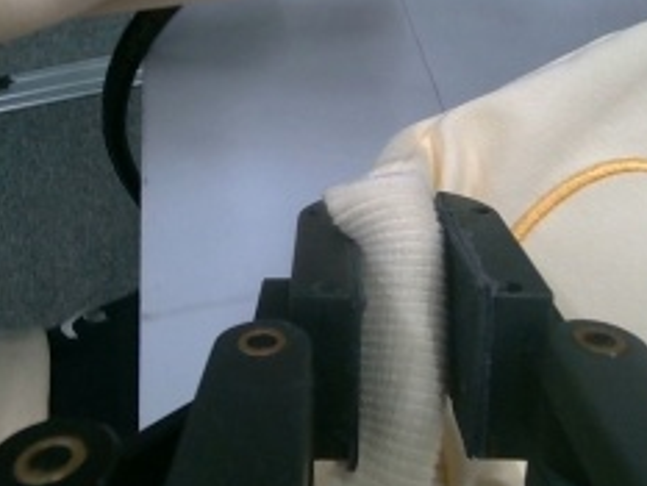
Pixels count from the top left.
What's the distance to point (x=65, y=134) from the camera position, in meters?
1.083 m

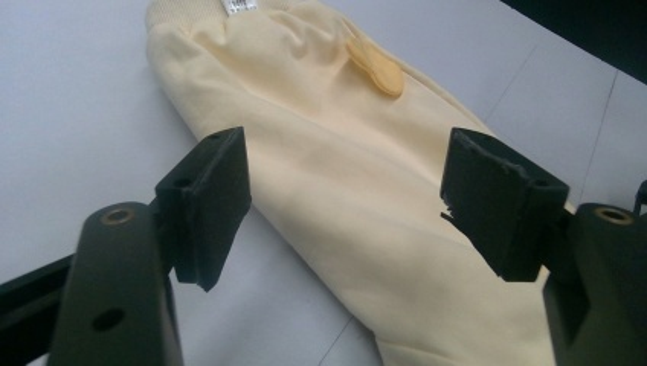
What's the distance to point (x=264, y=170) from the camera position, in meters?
0.165 m

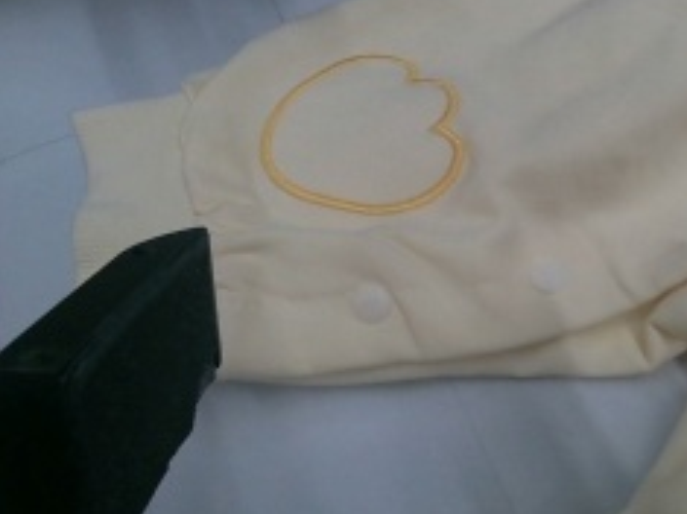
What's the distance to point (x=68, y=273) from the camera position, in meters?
0.196 m

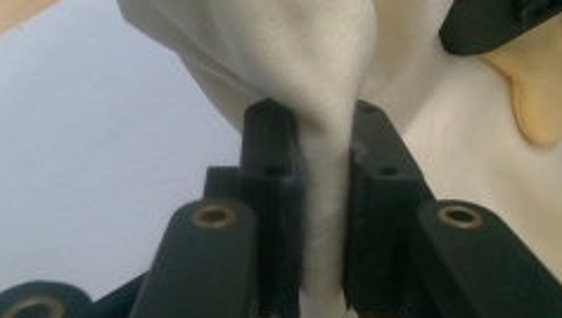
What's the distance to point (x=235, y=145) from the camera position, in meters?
0.237 m

